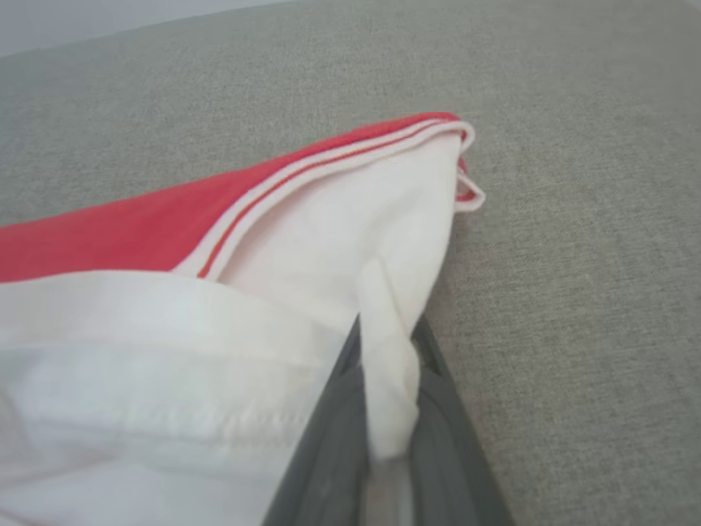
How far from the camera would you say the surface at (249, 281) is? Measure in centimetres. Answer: Around 13.4 centimetres.
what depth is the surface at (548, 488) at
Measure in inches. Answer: I'd estimate 3.3 inches.
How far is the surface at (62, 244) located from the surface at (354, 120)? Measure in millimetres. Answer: Somewhere around 125 millimetres.
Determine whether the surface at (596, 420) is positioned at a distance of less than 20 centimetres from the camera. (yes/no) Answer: Yes.
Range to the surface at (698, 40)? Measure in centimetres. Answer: Roughly 20.1 centimetres.
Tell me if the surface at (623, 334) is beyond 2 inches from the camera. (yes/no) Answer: Yes.
